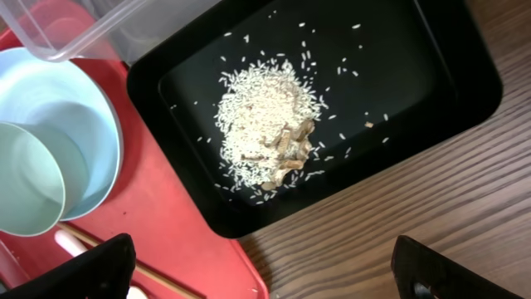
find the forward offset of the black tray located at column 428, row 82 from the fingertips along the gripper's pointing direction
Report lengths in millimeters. around 173 millimeters
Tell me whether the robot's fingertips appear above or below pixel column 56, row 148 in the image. below
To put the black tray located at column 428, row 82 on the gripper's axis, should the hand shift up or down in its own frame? up
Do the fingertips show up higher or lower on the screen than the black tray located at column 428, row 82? lower
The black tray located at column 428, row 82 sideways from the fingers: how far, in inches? 5.8 inches to the right
